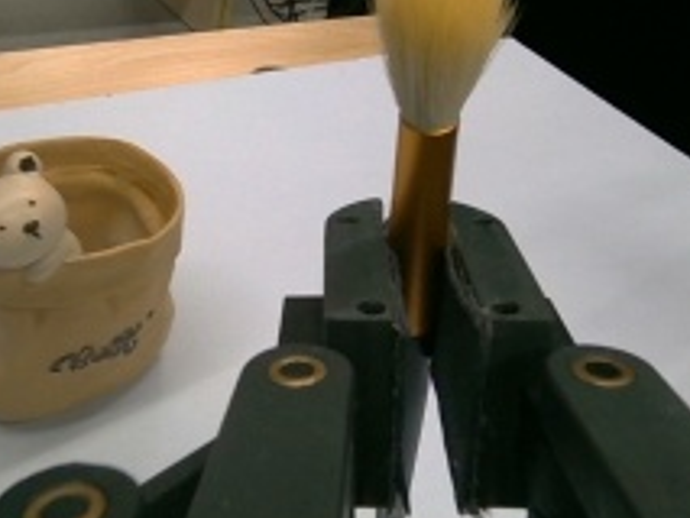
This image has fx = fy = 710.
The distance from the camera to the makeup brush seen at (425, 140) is 3.5 inches.
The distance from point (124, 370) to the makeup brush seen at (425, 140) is 8.1 inches.
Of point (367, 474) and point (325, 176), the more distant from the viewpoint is point (325, 176).
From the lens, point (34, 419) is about 10.1 inches away.
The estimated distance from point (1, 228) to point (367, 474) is 5.8 inches.
